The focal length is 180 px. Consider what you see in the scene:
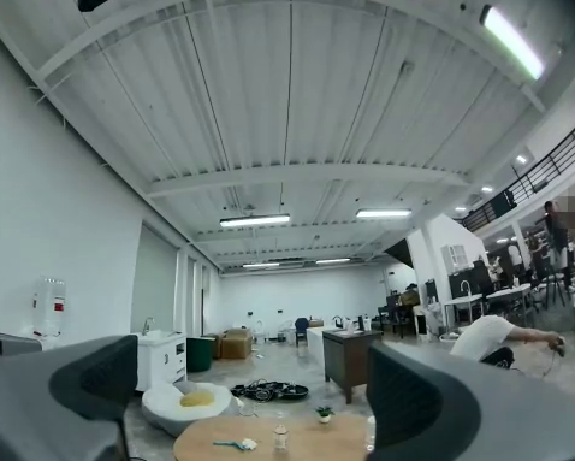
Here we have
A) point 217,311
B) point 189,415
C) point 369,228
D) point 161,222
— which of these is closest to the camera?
point 189,415

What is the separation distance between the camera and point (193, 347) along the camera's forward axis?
2399 mm

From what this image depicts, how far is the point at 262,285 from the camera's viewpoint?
5380 mm

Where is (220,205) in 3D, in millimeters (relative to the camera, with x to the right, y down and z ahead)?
(-1130, -455, 2972)

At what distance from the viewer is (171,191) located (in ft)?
6.83

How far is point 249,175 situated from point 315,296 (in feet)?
14.29

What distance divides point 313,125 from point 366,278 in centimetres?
512.5

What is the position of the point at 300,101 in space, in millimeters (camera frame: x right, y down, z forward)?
(165, -1239, 1616)

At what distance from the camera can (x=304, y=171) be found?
2328 millimetres

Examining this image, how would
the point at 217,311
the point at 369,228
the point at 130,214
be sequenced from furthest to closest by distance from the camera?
the point at 217,311 → the point at 369,228 → the point at 130,214

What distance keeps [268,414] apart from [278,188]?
114.33 inches

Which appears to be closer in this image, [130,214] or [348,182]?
[130,214]

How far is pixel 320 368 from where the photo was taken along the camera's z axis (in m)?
2.69

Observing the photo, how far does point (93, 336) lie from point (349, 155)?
142.30 inches

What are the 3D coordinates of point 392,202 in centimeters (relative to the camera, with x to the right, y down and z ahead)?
(214.2, -58.5, 359.1)

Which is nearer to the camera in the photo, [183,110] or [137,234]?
[183,110]

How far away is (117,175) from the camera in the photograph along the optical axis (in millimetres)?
1613

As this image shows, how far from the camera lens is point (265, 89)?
4.735ft

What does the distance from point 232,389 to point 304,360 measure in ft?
6.36

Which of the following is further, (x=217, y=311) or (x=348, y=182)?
(x=217, y=311)

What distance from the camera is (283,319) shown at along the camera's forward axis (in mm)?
5013

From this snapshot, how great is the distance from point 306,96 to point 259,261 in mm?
4335

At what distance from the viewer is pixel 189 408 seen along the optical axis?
0.94m
